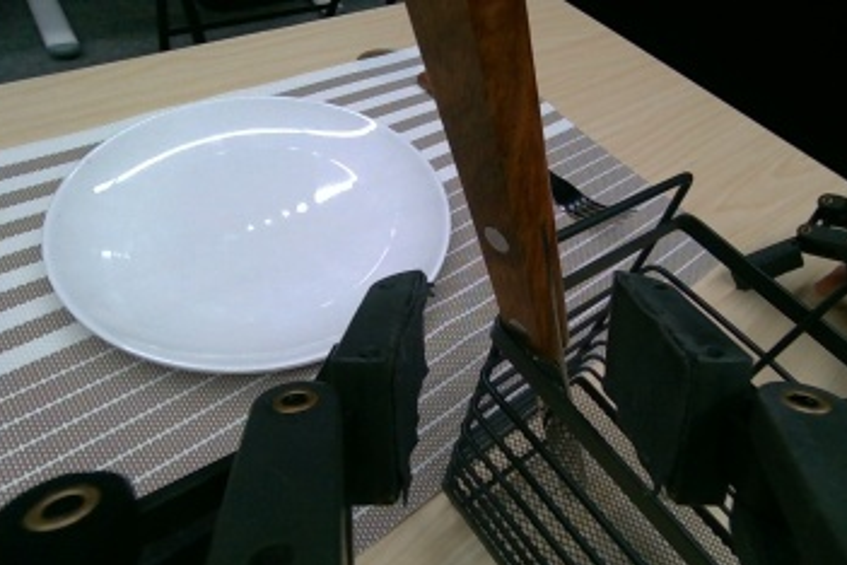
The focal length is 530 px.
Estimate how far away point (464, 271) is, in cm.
29.9
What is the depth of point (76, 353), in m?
0.233
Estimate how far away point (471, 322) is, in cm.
27.9
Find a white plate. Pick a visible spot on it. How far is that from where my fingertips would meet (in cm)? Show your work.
Where the fingertips would meet: pixel (520, 324), depth ~ 11.4 cm
White plate: pixel (235, 216), depth ~ 29.0 cm
Ahead = object depth - fingertip depth = 29.0 - 11.4 = 17.6 cm
Right of the fingertips ~ -14.3 cm
Down from the fingertips ~ -4.9 cm
Distance = sqrt(ahead**2 + right**2 + down**2) = sqrt(17.6**2 + (-14.3)**2 + (-4.9)**2) = 23.2 cm
